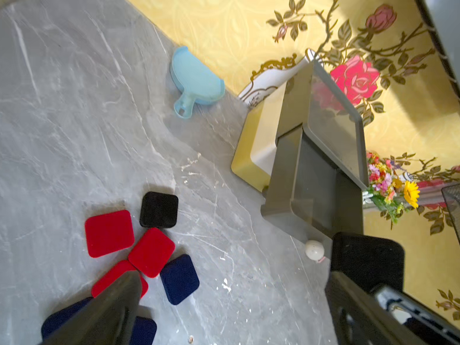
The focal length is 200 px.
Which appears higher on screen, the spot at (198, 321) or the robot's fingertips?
The robot's fingertips are higher in the photo.
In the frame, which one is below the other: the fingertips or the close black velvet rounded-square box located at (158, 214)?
In the frame, the fingertips are below the close black velvet rounded-square box located at (158, 214).
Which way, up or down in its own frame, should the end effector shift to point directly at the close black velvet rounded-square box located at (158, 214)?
Go down.
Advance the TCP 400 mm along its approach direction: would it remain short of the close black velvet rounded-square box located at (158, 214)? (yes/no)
no
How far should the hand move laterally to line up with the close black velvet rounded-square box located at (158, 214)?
That's 121 mm to the left.
